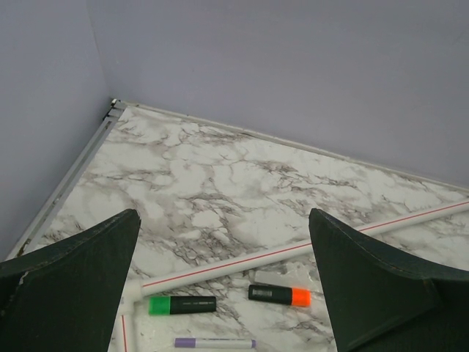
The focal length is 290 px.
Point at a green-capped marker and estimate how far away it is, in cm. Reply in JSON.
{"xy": [182, 305], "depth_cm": 44.8}
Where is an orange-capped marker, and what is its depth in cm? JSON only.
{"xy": [280, 295], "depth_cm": 47.9}
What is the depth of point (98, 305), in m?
0.106
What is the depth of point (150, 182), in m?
0.584
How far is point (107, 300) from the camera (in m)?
0.114
